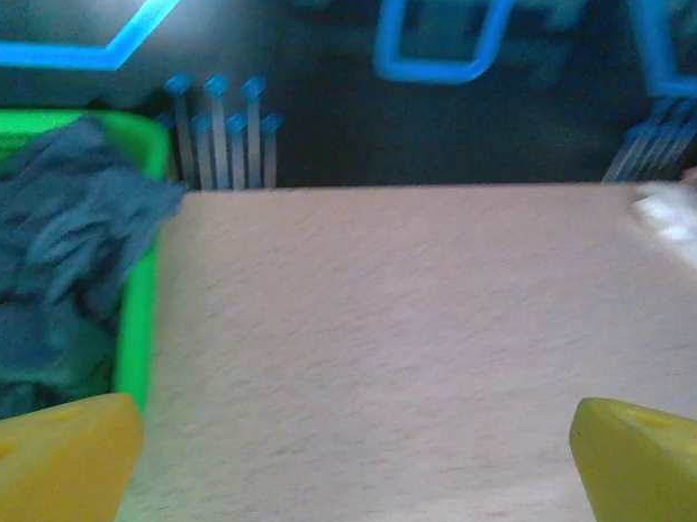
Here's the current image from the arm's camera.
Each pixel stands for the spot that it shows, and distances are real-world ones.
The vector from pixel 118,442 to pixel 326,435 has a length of 248mm.
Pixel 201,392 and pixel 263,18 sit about 337mm from each other.
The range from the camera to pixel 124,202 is 302mm.
